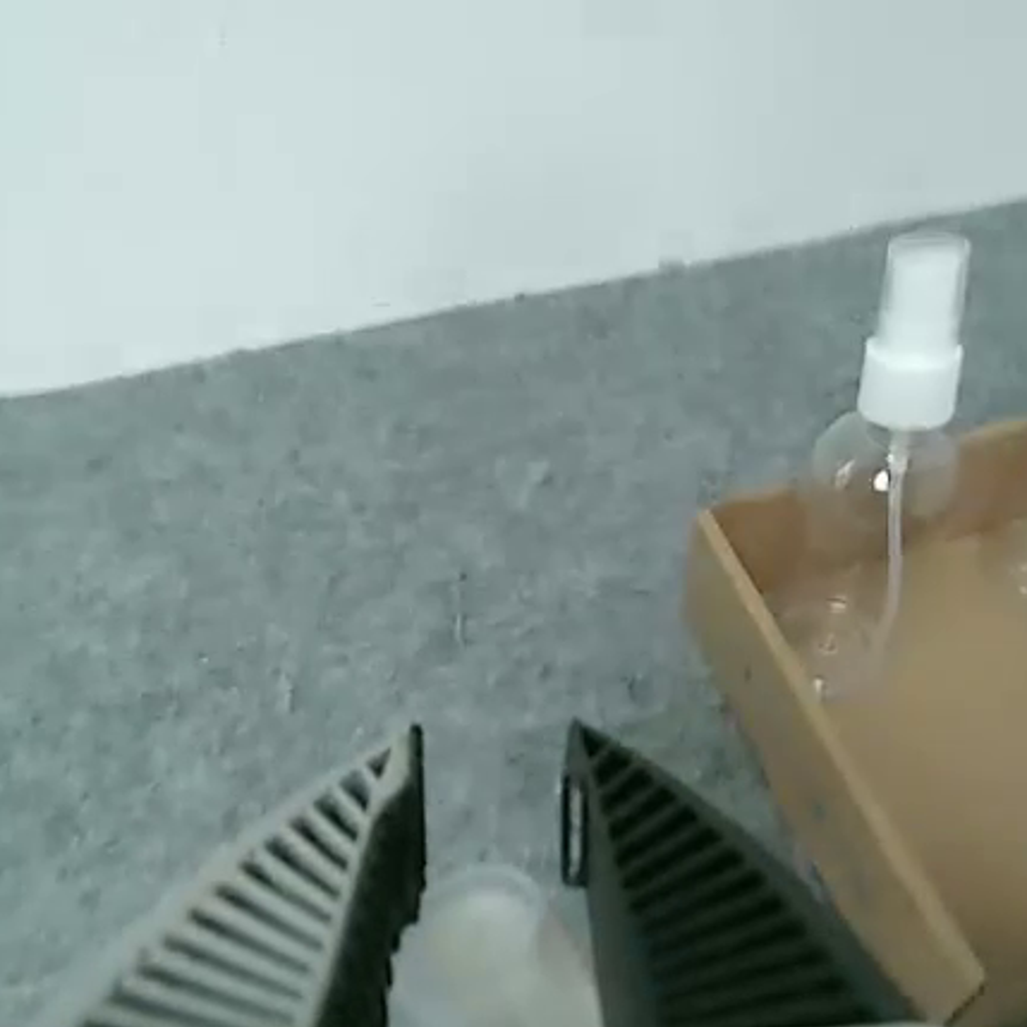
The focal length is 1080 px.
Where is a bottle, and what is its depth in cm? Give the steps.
Position in the image: (882, 477)
Edges: (819, 439), (952, 488)
Size in the image = √((952 − 819)² + (488 − 439)²) = 142 px
Physical size ≈ 3.5 cm
Distance from the camera = focal length × physical size ÷ size in the image = 1080 × 3.5 ÷ 142 = 26.6 cm
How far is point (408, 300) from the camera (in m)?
0.449
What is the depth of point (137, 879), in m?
0.295
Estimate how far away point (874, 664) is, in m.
0.326
